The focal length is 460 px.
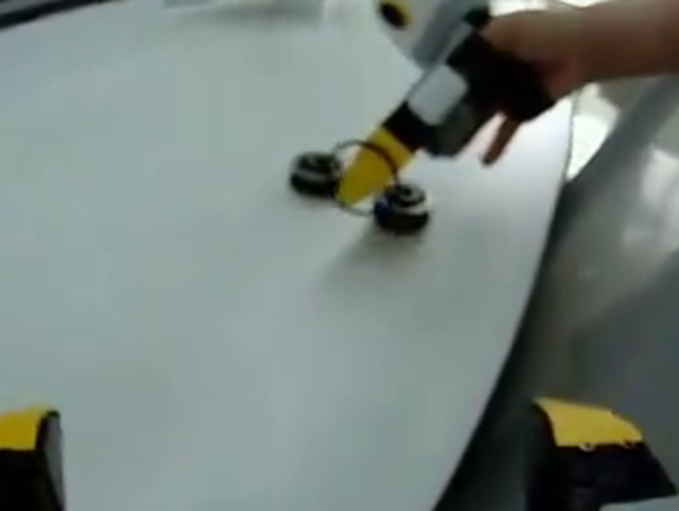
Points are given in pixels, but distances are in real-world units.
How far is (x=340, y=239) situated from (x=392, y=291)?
0.06 m

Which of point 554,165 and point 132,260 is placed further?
point 554,165

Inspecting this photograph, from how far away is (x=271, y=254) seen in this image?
0.29 meters

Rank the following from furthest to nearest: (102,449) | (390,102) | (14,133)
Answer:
(390,102) → (14,133) → (102,449)

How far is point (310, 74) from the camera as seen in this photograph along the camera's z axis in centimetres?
56.6

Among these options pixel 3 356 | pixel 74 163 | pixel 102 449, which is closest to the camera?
pixel 102 449

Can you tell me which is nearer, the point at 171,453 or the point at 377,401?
the point at 171,453

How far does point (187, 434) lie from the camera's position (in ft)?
0.61

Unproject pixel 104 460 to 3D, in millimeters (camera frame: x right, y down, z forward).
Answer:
(-98, 93, 168)

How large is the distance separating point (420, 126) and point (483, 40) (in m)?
0.07

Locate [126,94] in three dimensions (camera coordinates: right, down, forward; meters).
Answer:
(-0.251, -0.188, 0.477)

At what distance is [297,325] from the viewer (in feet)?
0.80

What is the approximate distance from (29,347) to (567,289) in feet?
1.12

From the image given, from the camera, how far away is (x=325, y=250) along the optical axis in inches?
11.61

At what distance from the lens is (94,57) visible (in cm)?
59.9

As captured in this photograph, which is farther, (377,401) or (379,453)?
(377,401)

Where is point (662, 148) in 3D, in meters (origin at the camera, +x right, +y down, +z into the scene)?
(0.257, -0.072, 0.289)

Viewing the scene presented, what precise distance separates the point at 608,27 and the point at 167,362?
33.5 centimetres

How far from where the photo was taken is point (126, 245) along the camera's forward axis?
0.904ft

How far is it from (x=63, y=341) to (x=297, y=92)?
1.309 feet

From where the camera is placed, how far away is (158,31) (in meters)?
0.73

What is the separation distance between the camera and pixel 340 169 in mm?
340

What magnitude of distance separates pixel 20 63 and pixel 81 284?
1.958ft
